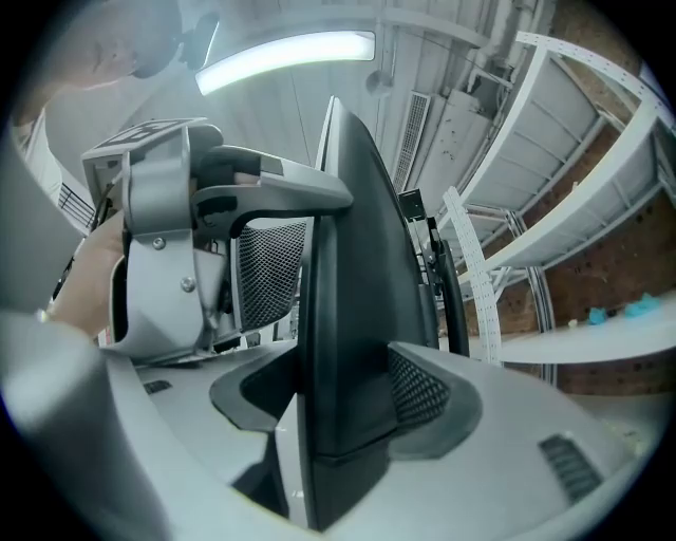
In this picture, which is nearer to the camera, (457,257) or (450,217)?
(450,217)

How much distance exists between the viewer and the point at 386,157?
155.5 cm

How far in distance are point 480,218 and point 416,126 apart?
88.5 centimetres

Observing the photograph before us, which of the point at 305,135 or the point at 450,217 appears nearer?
the point at 450,217

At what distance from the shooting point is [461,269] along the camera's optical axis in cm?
160.8

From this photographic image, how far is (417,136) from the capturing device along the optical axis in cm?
103.8

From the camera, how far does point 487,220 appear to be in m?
0.919

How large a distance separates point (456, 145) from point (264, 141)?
6.155ft

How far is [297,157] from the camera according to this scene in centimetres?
156.9

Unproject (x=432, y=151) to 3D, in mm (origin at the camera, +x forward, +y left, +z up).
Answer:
(1109, -792, 1020)

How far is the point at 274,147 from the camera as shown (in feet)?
4.647

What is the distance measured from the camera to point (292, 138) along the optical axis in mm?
1349

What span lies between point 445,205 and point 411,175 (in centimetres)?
59.1

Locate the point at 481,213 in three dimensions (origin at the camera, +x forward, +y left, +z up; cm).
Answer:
(90.0, -99.8, 38.4)

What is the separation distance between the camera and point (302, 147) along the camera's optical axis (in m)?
1.449

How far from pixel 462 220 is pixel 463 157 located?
0.914 metres

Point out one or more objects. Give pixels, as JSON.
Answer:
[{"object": "thicker panel", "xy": [348, 276]}]
